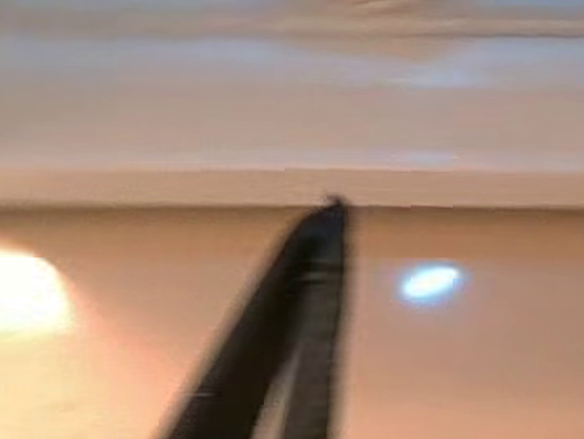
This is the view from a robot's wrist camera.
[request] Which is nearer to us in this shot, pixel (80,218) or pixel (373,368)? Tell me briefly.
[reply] Pixel (373,368), it seems.
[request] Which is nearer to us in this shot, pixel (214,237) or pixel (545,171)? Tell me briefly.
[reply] Pixel (545,171), it seems.
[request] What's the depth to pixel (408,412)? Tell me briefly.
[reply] Approximately 328 millimetres.
